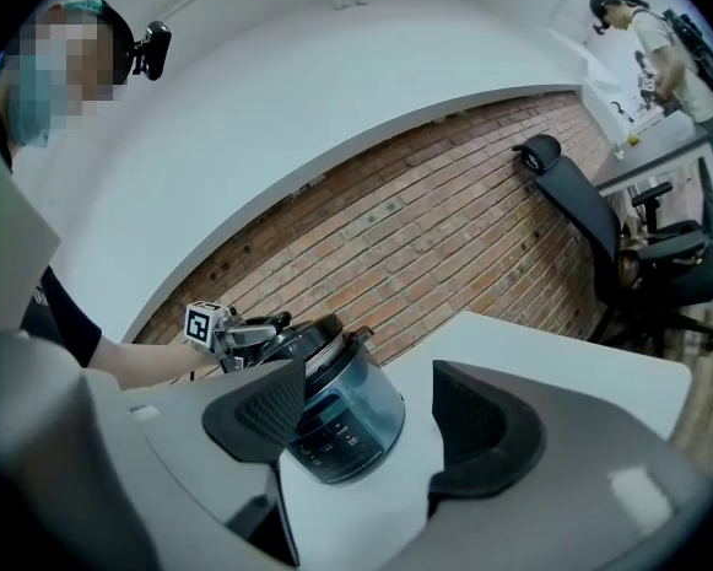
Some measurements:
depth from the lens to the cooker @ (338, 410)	225 millimetres.
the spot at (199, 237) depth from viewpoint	506 millimetres.
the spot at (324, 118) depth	483 millimetres.
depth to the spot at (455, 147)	598 millimetres.
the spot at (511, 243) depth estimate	587 millimetres.
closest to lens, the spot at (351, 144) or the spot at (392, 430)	The spot at (392, 430).
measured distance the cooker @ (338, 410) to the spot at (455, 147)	936 millimetres.
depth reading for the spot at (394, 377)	507 millimetres.
